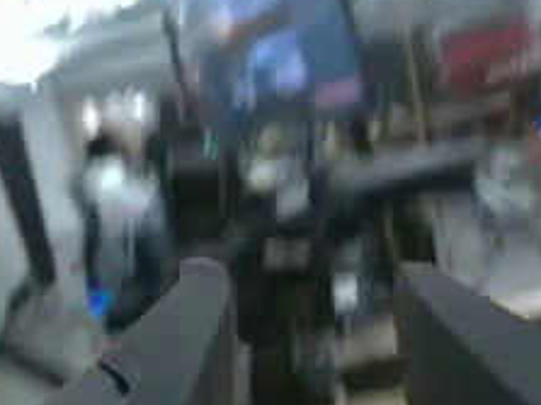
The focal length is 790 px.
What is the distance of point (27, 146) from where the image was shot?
4711 millimetres

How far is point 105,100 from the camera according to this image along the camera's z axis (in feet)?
15.04

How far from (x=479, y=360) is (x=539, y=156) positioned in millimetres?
5181

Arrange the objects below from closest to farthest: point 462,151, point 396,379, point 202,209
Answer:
point 202,209 → point 396,379 → point 462,151

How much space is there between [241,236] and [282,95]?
0.85 meters

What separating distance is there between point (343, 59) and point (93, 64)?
3576 millimetres

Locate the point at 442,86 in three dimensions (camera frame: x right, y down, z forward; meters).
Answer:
(1.076, -0.735, 4.957)

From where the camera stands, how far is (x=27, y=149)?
4714 mm

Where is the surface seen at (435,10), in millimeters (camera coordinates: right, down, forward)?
(1017, -1190, 4856)

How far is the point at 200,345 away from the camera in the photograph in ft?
0.26

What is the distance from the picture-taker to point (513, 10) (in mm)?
4816

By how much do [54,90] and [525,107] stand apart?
288.2cm

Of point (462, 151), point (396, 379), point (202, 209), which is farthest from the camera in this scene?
point (462, 151)

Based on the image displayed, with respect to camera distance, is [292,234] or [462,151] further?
[462,151]

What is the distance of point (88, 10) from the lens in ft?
14.68

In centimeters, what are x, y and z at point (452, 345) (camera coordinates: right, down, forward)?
(1.9, 1.5, 8.5)

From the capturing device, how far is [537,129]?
494.2 centimetres

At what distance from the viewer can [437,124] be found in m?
5.02

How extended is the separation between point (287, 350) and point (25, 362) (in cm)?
25.1

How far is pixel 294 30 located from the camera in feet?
4.33

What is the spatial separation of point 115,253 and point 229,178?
11.0cm

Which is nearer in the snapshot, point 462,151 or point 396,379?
point 396,379
